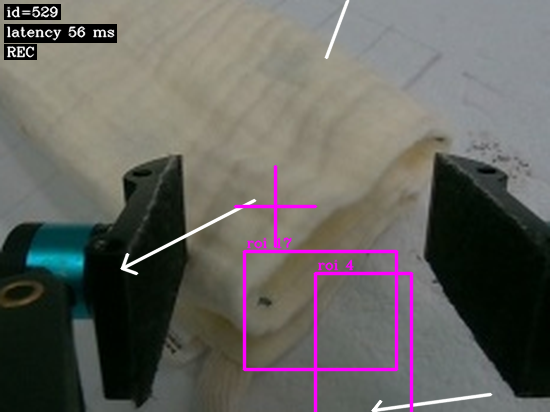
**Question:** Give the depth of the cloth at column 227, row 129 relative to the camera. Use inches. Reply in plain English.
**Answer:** It's about 4.5 inches away.

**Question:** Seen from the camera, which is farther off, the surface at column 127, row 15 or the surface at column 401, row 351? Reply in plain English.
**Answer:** The surface at column 127, row 15 is more distant.

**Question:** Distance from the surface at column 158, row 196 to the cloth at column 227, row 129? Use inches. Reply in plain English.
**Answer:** I'd say 1.4 inches.

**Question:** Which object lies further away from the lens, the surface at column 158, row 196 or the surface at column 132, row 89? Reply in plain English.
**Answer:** The surface at column 132, row 89 is the farther one.

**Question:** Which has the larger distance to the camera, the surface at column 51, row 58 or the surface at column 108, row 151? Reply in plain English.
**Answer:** The surface at column 51, row 58 is further.

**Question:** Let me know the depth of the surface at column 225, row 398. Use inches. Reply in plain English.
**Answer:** I'd estimate 4.6 inches.

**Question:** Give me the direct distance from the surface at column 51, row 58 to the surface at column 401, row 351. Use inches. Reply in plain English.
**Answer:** The distance is about 4.6 inches.

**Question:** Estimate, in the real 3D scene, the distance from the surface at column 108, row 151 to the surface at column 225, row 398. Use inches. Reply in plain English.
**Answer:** Around 2.4 inches.

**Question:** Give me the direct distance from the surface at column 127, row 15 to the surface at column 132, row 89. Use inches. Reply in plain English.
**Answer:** Roughly 1.3 inches in a straight line.

